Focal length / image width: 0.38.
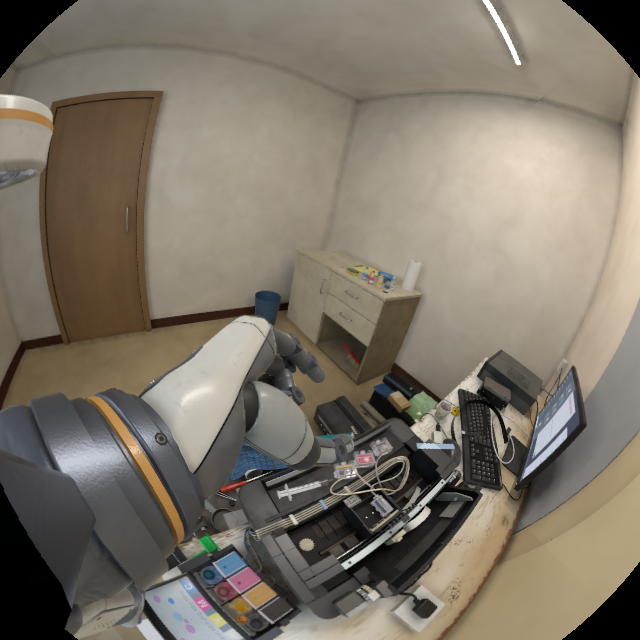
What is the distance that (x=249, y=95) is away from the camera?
4.501ft

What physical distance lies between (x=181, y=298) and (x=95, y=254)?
93.6 centimetres

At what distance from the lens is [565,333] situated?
947 millimetres

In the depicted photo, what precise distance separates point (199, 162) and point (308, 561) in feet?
7.63

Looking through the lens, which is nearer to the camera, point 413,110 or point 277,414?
point 277,414

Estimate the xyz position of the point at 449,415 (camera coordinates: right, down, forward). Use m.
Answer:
(0.461, 0.340, 0.729)

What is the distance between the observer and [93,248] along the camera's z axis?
1267 mm

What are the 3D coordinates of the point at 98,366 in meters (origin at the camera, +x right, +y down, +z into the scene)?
(-1.779, 0.373, 1.338)

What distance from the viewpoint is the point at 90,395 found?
1100mm

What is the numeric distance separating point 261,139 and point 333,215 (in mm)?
1158

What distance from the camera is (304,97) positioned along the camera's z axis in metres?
1.62

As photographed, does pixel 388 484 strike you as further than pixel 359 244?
No

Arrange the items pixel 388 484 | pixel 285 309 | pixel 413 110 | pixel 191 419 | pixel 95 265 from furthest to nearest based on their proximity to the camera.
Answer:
pixel 285 309 > pixel 413 110 > pixel 95 265 > pixel 388 484 > pixel 191 419

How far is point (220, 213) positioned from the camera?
1.86m

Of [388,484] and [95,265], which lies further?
[95,265]

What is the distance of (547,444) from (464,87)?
2.26 m

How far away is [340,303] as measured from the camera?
1.87 metres

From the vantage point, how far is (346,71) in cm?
128.3

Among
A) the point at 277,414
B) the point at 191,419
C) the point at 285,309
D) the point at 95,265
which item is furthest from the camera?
the point at 285,309

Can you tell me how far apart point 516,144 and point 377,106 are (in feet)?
4.78

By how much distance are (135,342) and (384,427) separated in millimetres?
2161

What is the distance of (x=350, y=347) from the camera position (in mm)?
2266

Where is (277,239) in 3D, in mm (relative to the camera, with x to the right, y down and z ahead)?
(-430, -815, 2330)
